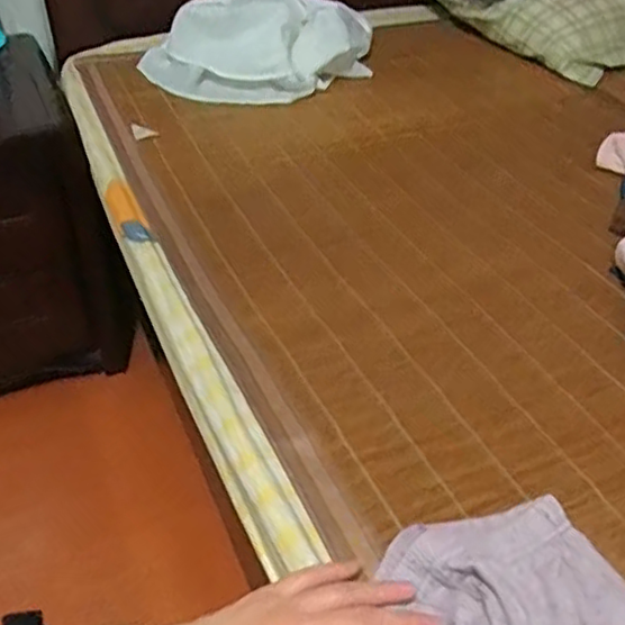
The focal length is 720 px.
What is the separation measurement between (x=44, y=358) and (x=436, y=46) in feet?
2.840

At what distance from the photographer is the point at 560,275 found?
0.752m

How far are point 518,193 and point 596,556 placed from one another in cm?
49.5

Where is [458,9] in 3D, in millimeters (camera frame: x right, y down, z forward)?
(265, -551, 1290)

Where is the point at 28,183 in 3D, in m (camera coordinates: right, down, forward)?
(-0.399, -0.181, 1.023)

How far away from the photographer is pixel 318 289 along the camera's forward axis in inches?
28.49

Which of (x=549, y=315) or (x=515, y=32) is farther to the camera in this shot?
(x=515, y=32)

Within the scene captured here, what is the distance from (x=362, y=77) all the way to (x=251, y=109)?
0.653 feet

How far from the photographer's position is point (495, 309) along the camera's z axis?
28.11 inches

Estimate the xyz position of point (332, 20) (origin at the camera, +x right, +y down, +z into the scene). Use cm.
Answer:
(3.0, -44.2, 108.0)

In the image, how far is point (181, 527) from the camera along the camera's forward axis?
107.2 centimetres

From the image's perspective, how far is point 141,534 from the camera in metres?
1.078

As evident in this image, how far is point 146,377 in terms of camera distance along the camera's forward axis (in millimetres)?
1274

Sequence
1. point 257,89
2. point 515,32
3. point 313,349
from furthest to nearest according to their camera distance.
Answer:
point 515,32 → point 257,89 → point 313,349

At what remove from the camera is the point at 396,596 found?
1.482 ft

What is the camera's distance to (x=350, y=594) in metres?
0.439

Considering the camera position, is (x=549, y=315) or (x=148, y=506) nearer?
(x=549, y=315)

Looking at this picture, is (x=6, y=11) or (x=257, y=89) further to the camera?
(x=6, y=11)

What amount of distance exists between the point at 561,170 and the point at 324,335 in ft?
1.434

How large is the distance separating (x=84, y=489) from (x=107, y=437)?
9.4 cm

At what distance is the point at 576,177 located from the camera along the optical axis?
89.6 centimetres

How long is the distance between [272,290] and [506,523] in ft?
1.065

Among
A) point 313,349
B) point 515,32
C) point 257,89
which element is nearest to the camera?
point 313,349
